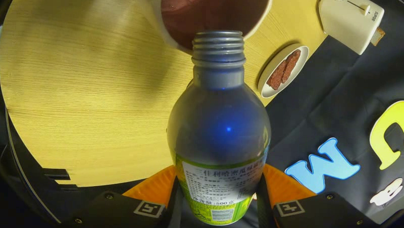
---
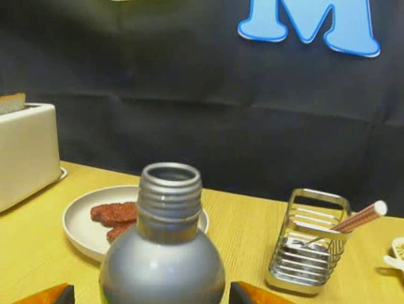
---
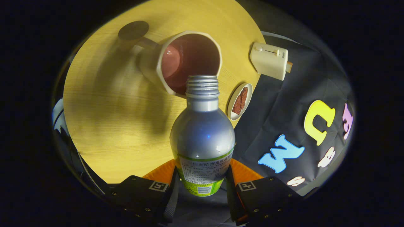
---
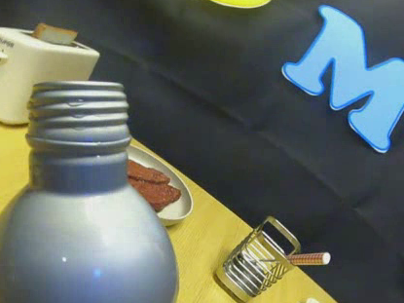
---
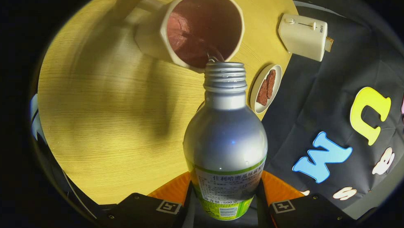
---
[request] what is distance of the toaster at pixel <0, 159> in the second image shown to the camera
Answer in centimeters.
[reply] approx. 37.2 centimetres
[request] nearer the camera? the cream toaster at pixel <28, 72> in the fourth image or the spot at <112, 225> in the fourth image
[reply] the spot at <112, 225> in the fourth image
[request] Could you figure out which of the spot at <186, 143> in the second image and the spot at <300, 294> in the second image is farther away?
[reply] the spot at <186, 143> in the second image
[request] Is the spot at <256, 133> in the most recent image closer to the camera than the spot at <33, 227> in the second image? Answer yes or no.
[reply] yes
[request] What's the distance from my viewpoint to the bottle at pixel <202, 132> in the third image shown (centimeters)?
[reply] approx. 7.6 centimetres
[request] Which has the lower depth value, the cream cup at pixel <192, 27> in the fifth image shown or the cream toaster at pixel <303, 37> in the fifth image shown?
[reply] the cream cup
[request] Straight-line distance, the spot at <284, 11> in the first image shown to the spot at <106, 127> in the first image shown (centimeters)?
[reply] approx. 42.8 centimetres
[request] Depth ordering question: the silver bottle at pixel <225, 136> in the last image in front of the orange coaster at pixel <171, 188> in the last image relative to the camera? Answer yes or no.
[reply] yes
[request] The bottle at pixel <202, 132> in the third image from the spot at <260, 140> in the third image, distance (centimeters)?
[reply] approx. 71.0 centimetres
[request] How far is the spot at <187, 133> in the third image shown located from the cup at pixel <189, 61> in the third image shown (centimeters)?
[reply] approx. 14.3 centimetres
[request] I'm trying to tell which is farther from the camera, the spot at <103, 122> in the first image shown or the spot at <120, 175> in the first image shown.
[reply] the spot at <120, 175> in the first image shown
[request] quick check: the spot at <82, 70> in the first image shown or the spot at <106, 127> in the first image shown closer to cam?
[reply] the spot at <82, 70> in the first image shown
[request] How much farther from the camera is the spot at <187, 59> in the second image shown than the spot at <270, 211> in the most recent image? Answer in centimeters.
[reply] 55.1 centimetres
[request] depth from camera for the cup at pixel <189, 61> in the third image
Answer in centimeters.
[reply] approx. 14.9 centimetres
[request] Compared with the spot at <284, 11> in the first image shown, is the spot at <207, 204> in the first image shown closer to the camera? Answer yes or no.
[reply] yes
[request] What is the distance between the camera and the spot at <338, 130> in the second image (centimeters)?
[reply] approx. 56.7 centimetres
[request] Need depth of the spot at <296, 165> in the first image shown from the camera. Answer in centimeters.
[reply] approx. 64.9 centimetres
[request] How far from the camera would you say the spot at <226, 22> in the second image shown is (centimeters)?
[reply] approx. 57.0 centimetres
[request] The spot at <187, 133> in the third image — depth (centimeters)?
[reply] approx. 7.7 centimetres
